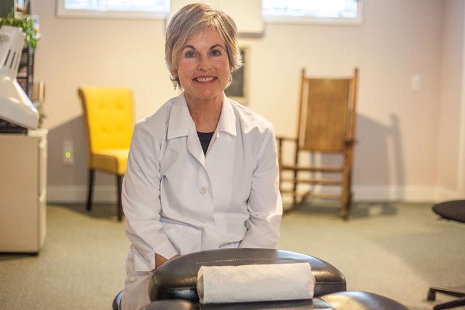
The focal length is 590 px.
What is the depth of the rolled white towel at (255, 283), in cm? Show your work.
Edge pixels: (196, 285), (315, 281)
True size ≈ 22.2 cm
Size in the image = √((315 − 196)² + (285 − 281)²) = 119 px
Distance = focal length × true size ÷ size in the image = 590 × 22.2 ÷ 119 = 110.1 cm
